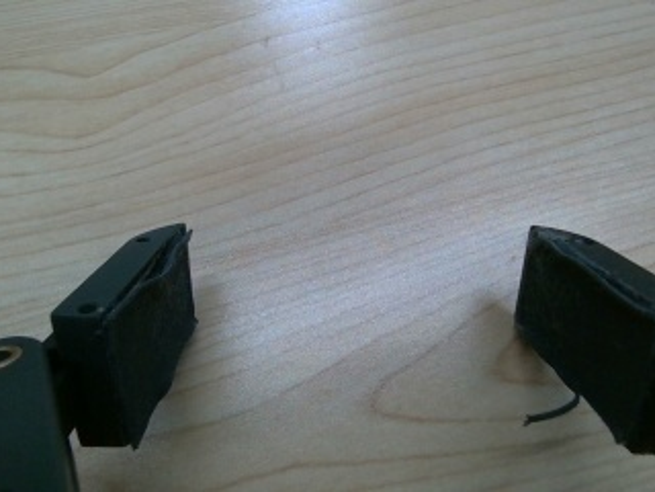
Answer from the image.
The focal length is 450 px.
Of the spot at <445, 167> and the spot at <144, 363>, the shallower in depth is the spot at <144, 363>.
The spot at <557, 224> has a depth from the camera of 11.8 cm.
The range from the camera to the spot at <29, 220> is 11.3 cm.
The depth of the spot at <518, 394> is 9.8 cm.
From the look of it, the spot at <471, 72> is 14.2 cm from the camera.
The camera sees the spot at <557, 189> at a depth of 12.3 cm.
Going straight from the spot at <557, 189> to the spot at <445, 167> covers 3.1 cm.
